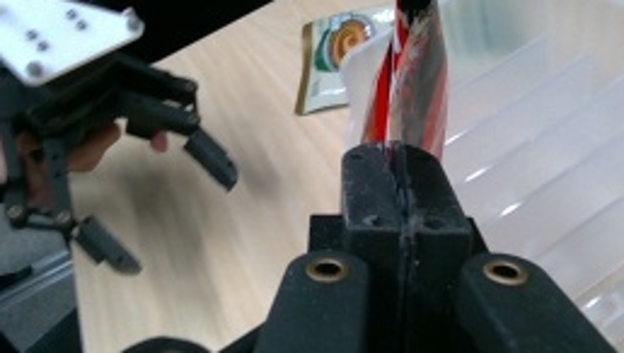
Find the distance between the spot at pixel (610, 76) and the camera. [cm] 26.8 cm.
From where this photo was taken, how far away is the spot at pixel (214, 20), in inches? 43.9 in.
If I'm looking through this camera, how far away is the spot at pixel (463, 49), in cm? 31.5 cm.
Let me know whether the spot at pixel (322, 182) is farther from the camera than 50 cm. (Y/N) N.
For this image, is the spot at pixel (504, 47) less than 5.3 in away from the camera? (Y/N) N.
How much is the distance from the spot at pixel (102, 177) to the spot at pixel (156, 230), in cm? 9.3 cm.
